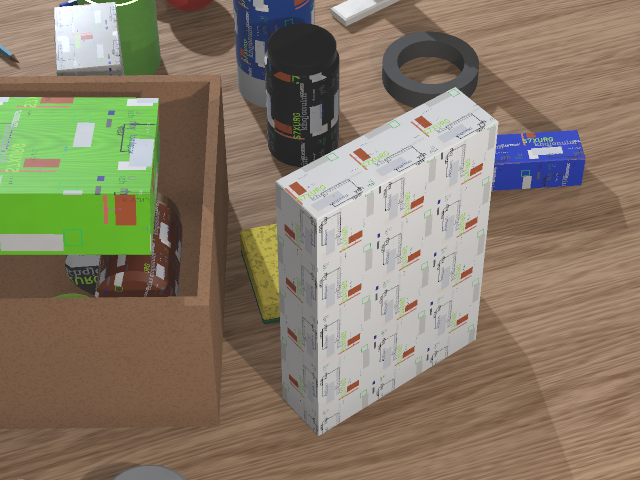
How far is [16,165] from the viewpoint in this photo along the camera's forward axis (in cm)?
136.6

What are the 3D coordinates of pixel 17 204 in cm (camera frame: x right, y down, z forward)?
(-25.4, -3.0, 132.2)

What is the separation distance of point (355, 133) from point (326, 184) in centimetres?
46.9

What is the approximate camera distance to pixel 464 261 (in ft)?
4.661

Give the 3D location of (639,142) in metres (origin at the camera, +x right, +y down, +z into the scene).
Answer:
(0.349, -0.106, 1.716)

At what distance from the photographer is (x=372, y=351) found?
1414mm

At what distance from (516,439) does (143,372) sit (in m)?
0.346

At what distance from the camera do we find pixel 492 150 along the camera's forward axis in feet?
4.392

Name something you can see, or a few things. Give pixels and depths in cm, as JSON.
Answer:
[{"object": "jar", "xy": [302, 93], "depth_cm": 160.8}]

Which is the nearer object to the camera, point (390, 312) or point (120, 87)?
point (390, 312)

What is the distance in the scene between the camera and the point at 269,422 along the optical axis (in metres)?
1.456

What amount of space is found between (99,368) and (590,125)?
2.128 feet

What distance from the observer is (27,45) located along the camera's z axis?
183.5cm

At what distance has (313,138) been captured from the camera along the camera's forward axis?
5.431ft

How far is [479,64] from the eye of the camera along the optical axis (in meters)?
1.808

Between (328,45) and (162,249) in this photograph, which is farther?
(328,45)

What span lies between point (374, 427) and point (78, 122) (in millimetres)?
392

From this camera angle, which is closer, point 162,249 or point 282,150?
point 162,249
